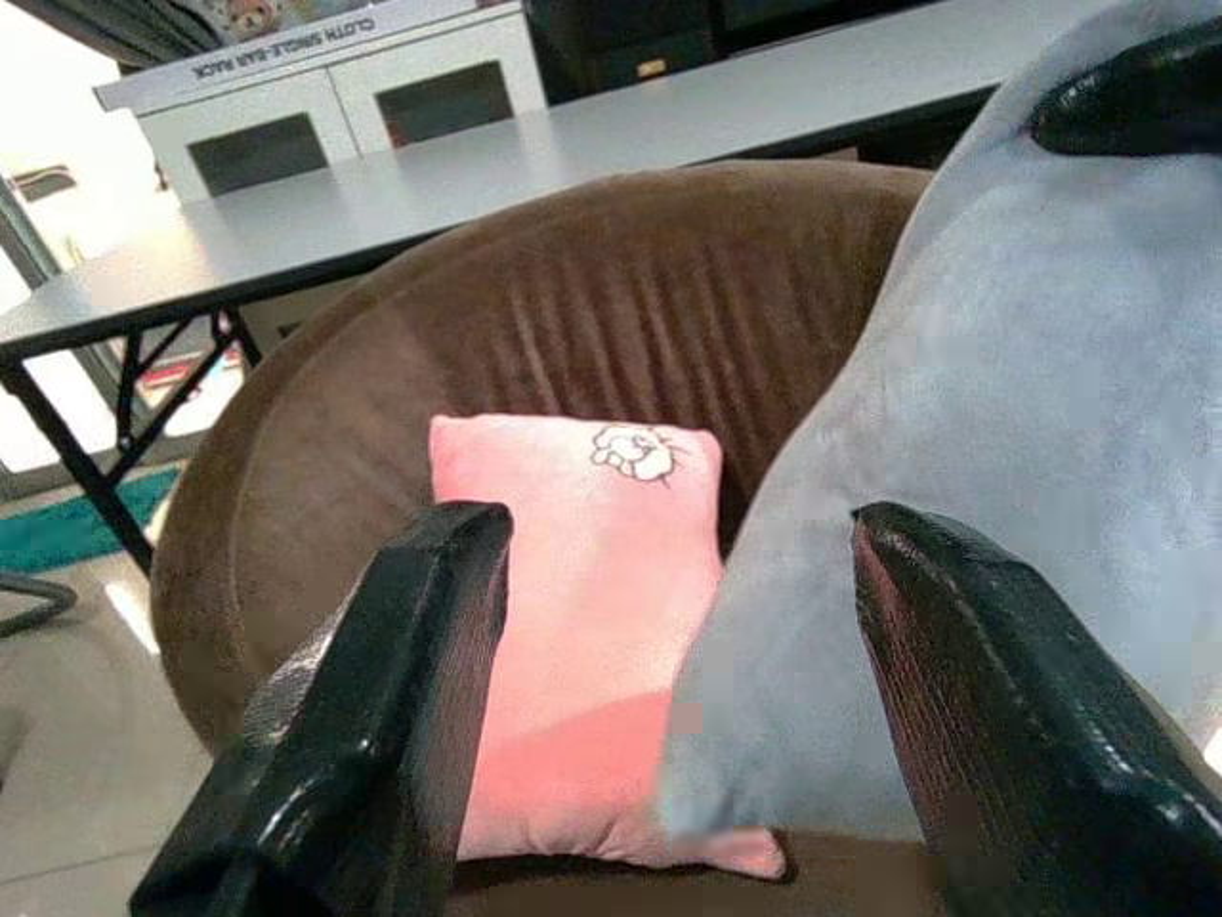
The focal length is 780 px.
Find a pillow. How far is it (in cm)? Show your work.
Pixel: (613, 501)
Opposite edges: (590, 424), (621, 860)
Apparent size = sqrt((621 - 590)^2 + (860 - 424)^2) = 437 px
True size: about 34.9 cm
Depth = focal length * true size / apparent size = 780 * 34.9 / 437 = 62.3 cm
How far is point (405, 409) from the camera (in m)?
0.726
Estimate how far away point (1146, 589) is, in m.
0.198
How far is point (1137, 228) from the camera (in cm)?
22.0
